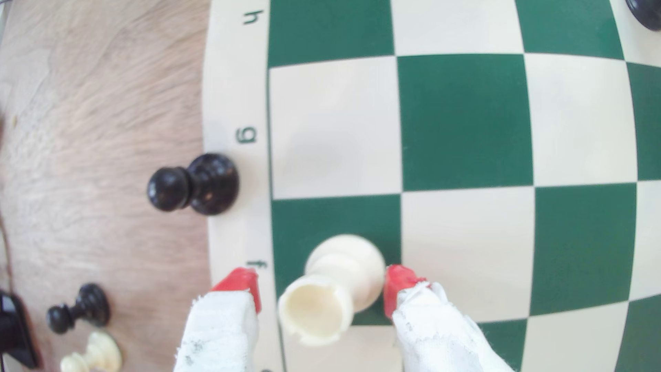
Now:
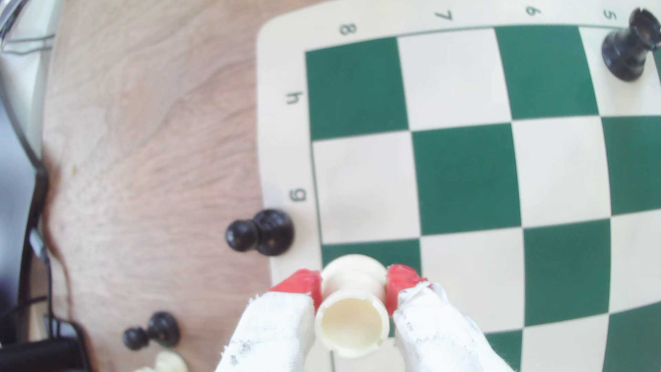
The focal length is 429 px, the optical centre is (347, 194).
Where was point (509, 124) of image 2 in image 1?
[521, 56]
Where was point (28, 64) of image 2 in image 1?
out of view
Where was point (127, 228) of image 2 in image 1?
[58, 182]
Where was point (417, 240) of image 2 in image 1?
[398, 197]
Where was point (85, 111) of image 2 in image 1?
[31, 56]
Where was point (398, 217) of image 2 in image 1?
[376, 166]
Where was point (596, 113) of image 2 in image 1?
[621, 57]
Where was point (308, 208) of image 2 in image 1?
[258, 153]
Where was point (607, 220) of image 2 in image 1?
[633, 185]
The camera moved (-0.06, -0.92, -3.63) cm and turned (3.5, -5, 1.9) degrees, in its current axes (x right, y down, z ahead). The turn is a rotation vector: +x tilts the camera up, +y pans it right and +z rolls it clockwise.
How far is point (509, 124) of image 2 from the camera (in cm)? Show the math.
In image 1: (521, 56)
Lens distortion: too large to triangulate
Depth: about 14.0 cm
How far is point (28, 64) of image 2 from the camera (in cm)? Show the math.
In image 1: out of view, so can't triangulate
Depth: about 23.5 cm
